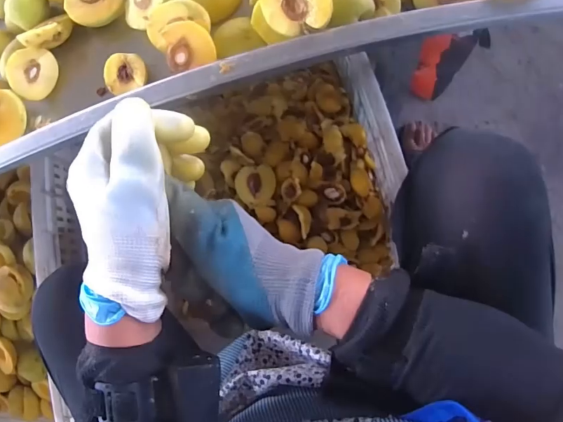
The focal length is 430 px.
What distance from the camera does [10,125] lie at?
0.384 m

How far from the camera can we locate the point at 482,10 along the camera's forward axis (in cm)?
31.9

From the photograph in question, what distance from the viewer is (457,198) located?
29.1cm

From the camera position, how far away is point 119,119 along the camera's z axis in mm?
262

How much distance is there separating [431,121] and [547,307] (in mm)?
538

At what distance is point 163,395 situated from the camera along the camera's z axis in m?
0.274

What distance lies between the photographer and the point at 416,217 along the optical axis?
13.14 inches

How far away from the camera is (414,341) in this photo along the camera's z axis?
24.3 cm

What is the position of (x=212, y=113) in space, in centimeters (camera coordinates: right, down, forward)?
(-10.8, -15.8, 67.9)

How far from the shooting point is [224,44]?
36.6cm

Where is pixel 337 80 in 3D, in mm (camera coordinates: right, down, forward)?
(96, -211, 681)

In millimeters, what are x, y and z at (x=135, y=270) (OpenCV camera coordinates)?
(-90, 37, 256)

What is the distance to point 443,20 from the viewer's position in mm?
322

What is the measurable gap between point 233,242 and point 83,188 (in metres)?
0.104
